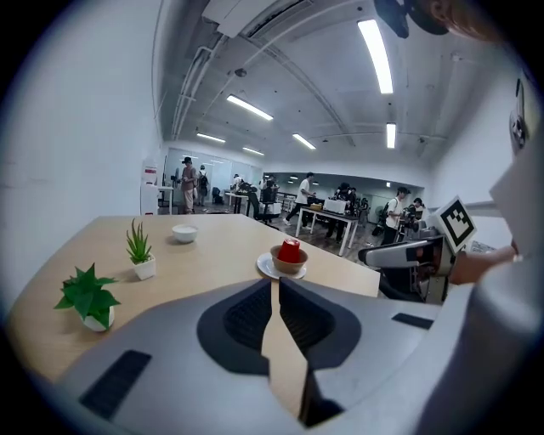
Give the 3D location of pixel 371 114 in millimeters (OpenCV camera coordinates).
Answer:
(2512, -2703, 2343)

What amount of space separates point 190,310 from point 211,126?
6.374 metres

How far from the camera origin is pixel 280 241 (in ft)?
1.980

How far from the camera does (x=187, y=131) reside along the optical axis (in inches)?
160.31

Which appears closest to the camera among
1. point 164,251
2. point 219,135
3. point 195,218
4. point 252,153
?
point 164,251

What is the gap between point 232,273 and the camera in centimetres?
32.2

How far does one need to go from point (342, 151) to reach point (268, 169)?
3.424 meters

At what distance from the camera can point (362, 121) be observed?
275.5 centimetres

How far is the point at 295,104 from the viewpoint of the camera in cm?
298.3

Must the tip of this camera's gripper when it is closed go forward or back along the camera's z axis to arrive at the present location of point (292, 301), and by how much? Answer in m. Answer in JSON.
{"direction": "back", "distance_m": 0.026}

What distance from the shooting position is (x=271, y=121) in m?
4.070

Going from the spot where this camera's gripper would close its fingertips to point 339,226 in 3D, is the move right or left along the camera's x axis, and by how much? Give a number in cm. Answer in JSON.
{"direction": "right", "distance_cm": 177.5}

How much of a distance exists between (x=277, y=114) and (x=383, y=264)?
4881 mm

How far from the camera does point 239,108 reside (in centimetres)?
334.6

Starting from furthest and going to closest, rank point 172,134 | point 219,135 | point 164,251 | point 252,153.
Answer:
point 252,153 > point 219,135 > point 172,134 > point 164,251

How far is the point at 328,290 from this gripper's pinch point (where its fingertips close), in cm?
4.4

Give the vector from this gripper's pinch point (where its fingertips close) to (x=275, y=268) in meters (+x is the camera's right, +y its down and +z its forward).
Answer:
(-0.006, 0.098, 0.255)

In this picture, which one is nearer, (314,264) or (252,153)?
(314,264)

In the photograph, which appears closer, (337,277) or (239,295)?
(239,295)

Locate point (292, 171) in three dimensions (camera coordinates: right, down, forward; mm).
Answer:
(801, -2088, 5616)

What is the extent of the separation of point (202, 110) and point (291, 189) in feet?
15.474

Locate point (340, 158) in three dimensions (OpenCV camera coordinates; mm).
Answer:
(2638, -2376, 4609)

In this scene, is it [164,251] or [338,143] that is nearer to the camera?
[164,251]

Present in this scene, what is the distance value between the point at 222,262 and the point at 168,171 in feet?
18.700

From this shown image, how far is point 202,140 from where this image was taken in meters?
4.640

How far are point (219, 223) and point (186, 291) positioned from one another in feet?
1.740

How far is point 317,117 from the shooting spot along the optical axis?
3.373m
